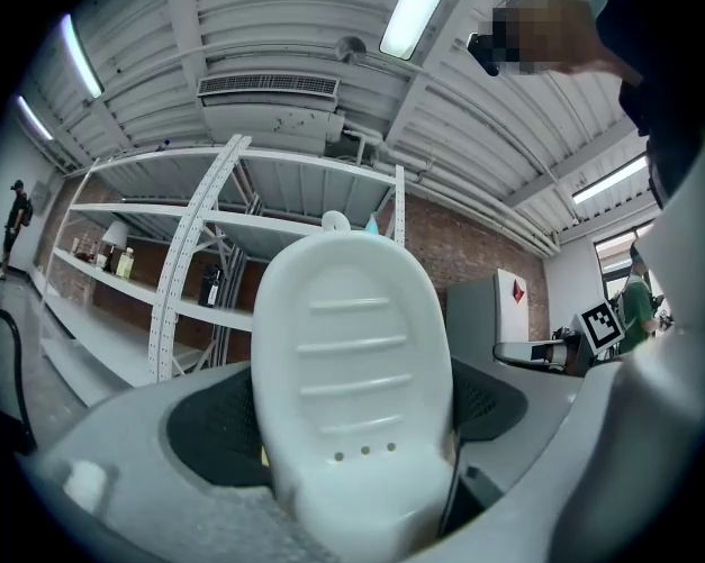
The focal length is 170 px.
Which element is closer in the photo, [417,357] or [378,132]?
[417,357]

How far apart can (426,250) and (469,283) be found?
0.549m

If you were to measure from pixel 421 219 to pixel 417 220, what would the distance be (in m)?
0.054

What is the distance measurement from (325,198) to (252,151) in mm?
529

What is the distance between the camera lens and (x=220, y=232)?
83.3cm

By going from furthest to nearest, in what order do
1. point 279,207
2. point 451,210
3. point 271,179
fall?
point 451,210
point 279,207
point 271,179

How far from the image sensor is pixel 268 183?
93.1cm

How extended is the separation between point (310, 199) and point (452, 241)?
5.116ft

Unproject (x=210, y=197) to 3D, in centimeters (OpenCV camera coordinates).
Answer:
(-66.6, -39.1, 60.7)

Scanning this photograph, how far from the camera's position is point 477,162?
1401mm

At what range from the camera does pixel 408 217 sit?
5.367 feet

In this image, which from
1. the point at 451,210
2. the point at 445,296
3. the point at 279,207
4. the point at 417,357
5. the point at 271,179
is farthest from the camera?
the point at 451,210

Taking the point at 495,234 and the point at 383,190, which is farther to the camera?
the point at 495,234

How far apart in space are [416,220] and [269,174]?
4.658ft

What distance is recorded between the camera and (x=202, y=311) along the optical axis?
51.6cm

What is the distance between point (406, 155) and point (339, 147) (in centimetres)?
64.1

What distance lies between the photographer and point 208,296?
58.1 centimetres

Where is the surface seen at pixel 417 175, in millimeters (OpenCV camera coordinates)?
(636, -1029, 1426)

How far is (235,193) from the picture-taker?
3.367 feet

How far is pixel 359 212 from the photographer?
3.925ft

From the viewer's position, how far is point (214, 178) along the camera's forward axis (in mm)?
617

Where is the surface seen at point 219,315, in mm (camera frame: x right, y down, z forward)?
(-490, 128, 531)

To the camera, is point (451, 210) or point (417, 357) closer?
point (417, 357)
